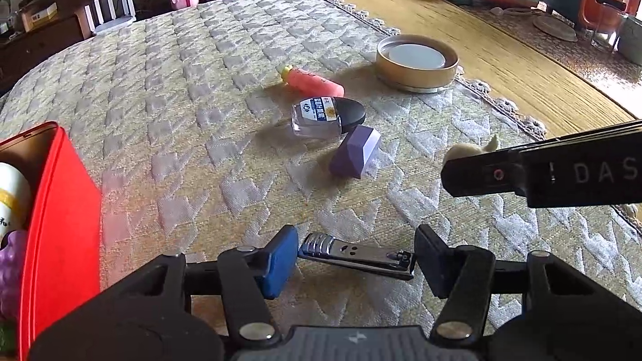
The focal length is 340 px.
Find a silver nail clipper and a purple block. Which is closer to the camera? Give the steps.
Silver nail clipper: at (318, 246), depth ≈ 15.3 cm
Purple block: at (360, 143), depth ≈ 20.8 cm
Compare the depths: 15.3 < 20.8
Closer to the camera: silver nail clipper
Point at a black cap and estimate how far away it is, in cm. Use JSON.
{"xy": [350, 113], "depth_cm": 23.7}
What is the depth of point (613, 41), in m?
0.465
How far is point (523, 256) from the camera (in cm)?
16.7
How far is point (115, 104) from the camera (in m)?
0.261
